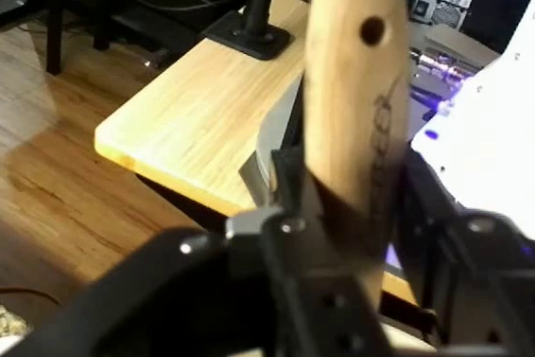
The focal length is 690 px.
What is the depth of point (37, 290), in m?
1.562
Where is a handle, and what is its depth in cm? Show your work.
Position in the image: (355, 79)
Endpoints: (304, 113), (406, 115)
Size in the image = √((406 - 304)² + (115 - 113)²) = 102 px
Physical size ≈ 2.2 cm
Depth = focal length × physical size / size in the image = 690 × 2.2 / 102 = 14.9 cm
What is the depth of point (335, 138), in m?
0.148
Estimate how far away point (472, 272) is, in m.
0.111
